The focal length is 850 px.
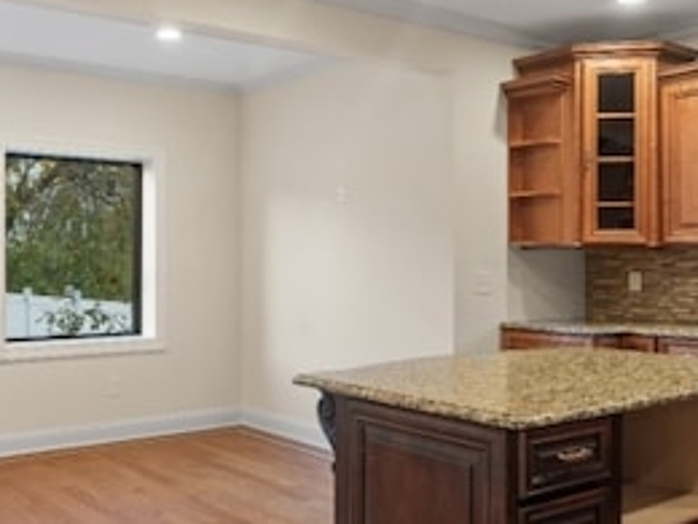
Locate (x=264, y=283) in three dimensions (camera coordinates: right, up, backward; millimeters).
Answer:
(-669, -169, -6460)

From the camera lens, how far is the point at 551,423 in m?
2.13

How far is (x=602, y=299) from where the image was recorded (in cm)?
563

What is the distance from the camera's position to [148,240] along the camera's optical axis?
6.24m

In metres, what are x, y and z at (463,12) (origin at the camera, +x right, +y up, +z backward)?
(0.61, 1.38, -4.84)

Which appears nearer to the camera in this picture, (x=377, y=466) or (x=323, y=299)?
(x=377, y=466)

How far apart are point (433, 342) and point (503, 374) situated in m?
2.36

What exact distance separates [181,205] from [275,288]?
95 centimetres

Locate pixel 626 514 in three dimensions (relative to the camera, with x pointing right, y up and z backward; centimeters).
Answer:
(84, -78, -270)

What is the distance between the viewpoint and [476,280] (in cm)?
511

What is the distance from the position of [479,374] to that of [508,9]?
278 cm

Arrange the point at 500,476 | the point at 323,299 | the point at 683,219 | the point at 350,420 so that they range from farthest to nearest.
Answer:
the point at 323,299
the point at 683,219
the point at 350,420
the point at 500,476

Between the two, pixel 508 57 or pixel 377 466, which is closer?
pixel 377 466

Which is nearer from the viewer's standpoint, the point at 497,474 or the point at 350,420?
the point at 497,474

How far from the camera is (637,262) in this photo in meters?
5.45

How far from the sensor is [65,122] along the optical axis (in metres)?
5.69

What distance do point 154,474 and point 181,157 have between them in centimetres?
245

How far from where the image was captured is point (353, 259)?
572 centimetres

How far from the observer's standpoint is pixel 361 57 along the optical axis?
14.9ft

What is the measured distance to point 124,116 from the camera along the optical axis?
598 cm

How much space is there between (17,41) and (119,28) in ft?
2.52

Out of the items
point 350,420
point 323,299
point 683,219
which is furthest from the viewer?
point 323,299

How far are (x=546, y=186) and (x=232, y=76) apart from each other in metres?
2.44
